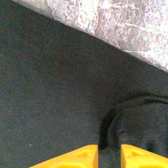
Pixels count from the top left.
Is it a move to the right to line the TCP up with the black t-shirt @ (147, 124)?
Yes

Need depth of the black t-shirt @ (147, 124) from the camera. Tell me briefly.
Approximately 11.6 centimetres.

